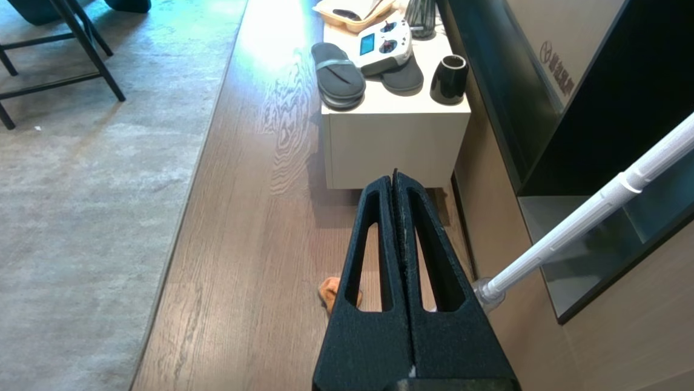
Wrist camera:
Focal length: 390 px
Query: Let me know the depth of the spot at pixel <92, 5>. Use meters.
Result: 2.127 meters
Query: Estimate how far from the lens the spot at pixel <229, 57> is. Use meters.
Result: 1.838 meters
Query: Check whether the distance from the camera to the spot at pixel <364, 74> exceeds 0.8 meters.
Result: yes
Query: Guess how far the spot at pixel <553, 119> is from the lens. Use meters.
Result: 0.729 meters
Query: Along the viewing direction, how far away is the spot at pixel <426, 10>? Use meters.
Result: 1.160 meters
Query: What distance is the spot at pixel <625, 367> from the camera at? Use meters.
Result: 0.581 meters
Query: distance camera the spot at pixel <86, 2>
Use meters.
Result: 2.139 meters
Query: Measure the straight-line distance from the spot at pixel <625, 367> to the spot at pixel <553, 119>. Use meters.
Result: 0.440 meters
